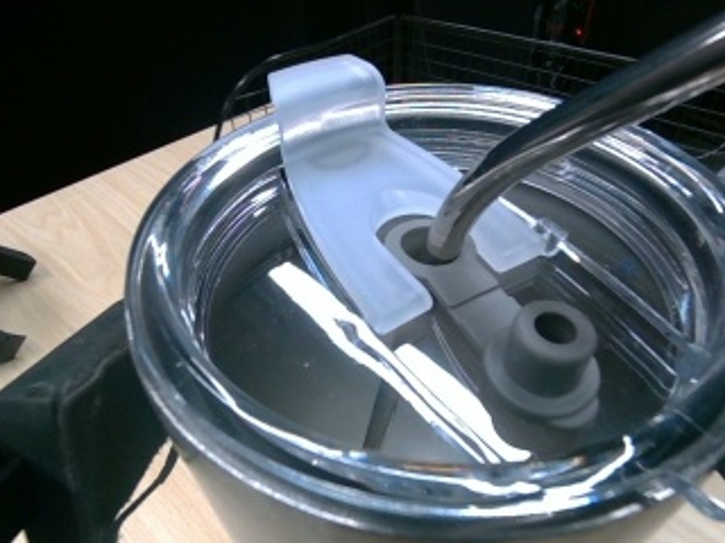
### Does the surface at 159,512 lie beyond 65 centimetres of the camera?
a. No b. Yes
a

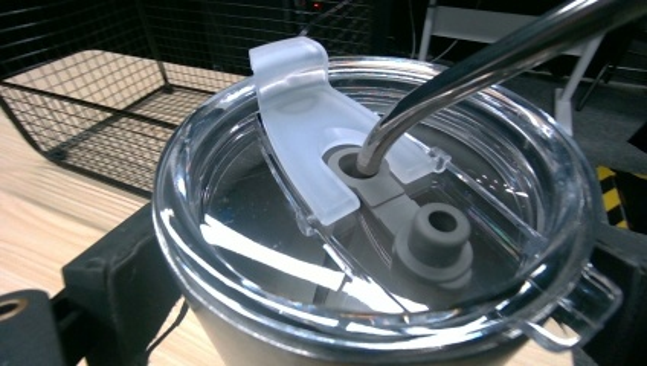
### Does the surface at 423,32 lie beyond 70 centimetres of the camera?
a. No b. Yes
b

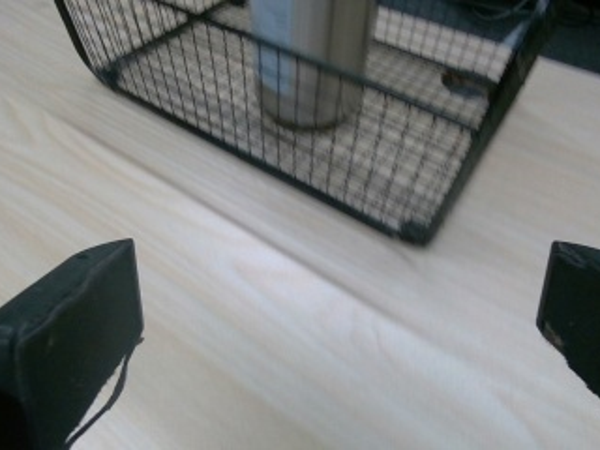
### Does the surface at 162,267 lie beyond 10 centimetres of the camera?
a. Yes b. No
a

